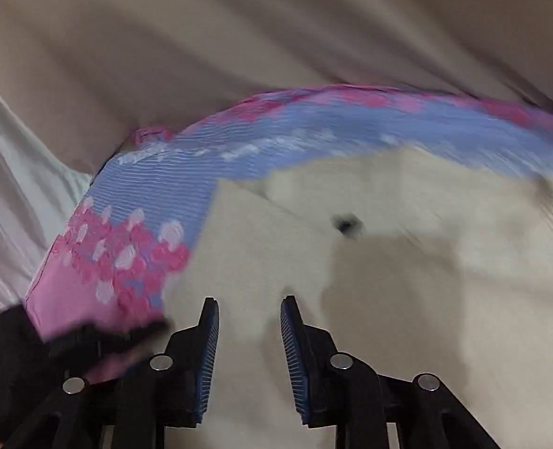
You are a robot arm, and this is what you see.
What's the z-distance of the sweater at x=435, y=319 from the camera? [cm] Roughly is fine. 18 cm
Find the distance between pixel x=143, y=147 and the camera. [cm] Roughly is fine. 49 cm
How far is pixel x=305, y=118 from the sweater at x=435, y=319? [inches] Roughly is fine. 11 in
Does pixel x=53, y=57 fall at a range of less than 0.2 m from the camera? No
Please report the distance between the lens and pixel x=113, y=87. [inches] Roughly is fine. 17 in
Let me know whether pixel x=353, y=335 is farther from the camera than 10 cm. Yes
